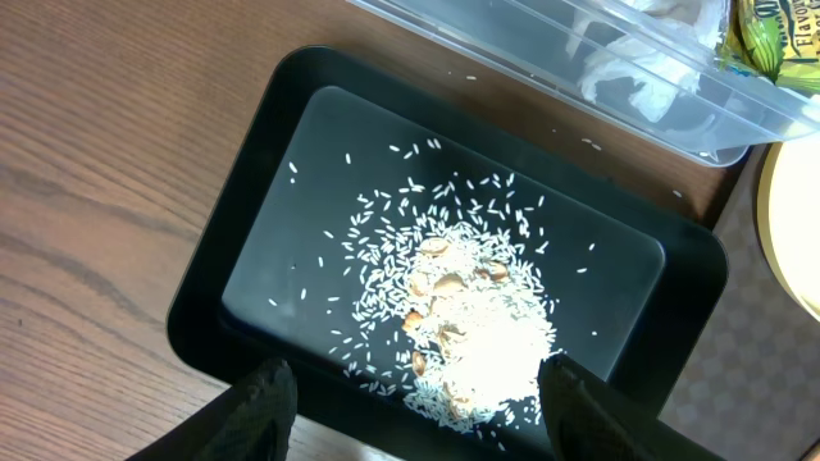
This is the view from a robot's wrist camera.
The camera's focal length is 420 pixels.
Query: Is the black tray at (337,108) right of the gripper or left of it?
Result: left
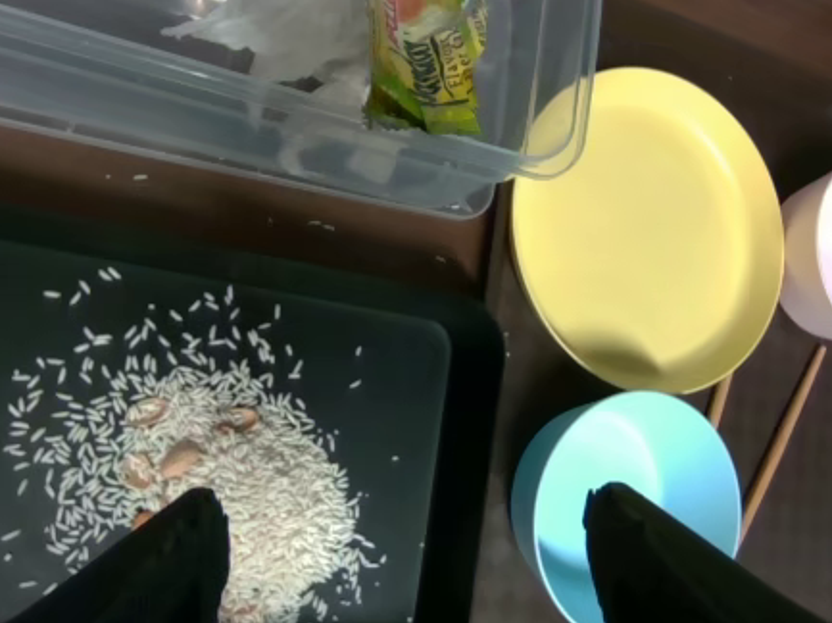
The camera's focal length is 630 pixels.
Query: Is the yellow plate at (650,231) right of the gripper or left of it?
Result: right
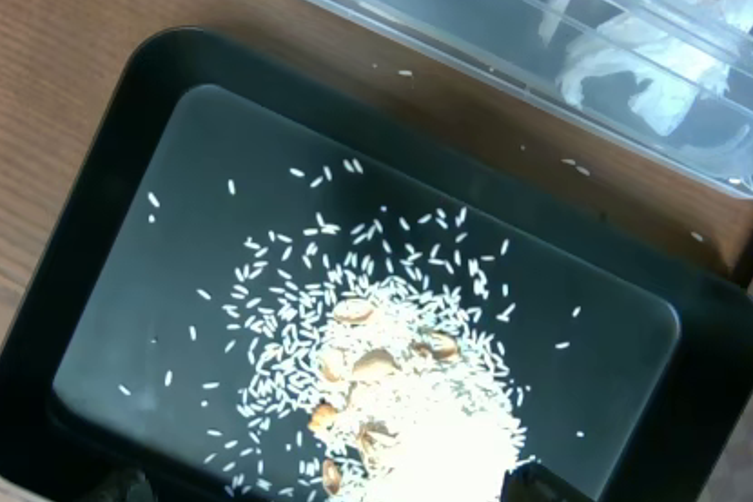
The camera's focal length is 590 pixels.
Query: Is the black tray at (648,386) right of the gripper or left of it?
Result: right
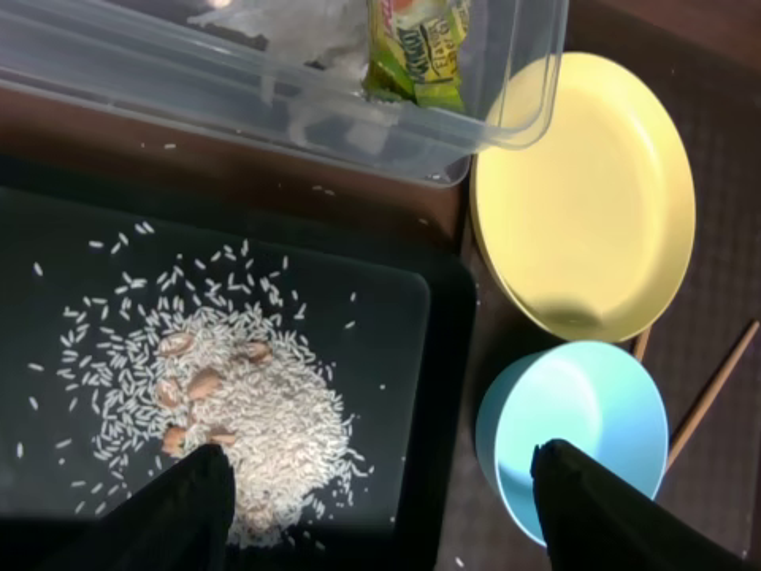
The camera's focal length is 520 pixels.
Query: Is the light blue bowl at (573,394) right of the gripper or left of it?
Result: right
